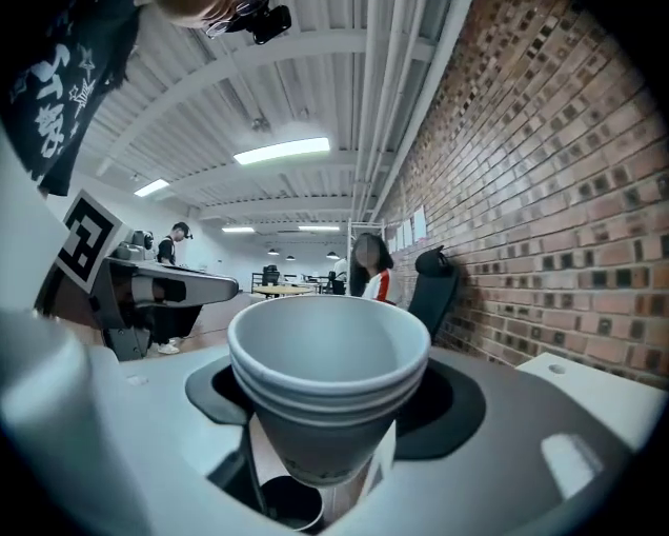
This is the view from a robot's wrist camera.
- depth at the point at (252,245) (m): 4.5
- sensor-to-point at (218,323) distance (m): 2.3
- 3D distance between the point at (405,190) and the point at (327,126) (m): 1.3
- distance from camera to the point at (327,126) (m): 1.6
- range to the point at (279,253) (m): 4.5
